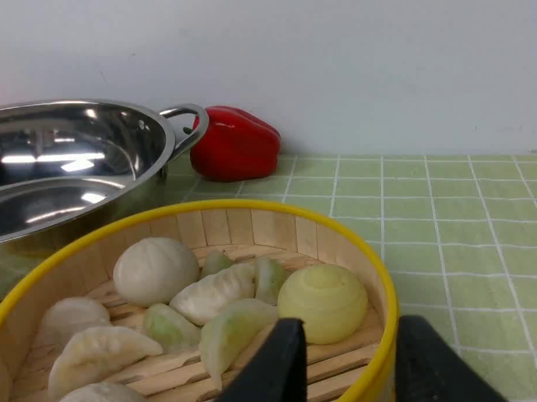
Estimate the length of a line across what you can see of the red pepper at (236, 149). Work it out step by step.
True span ≈ 7.4 cm
Endpoints: (225, 181), (249, 114)
Span in pixels = sqrt((249 - 225)^2 + (181 - 114)^2) = 71 px
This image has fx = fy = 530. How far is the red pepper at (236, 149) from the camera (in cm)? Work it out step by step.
Distance from the camera = focal length * true span / span in pixels = 530 * 7.4 / 71 = 55.2 cm
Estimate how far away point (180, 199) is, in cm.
52.3
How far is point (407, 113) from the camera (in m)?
0.571
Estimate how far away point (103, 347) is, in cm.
29.9
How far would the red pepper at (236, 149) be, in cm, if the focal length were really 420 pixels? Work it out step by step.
Distance from the camera = focal length * true span / span in pixels = 420 * 7.4 / 71 = 43.8 cm
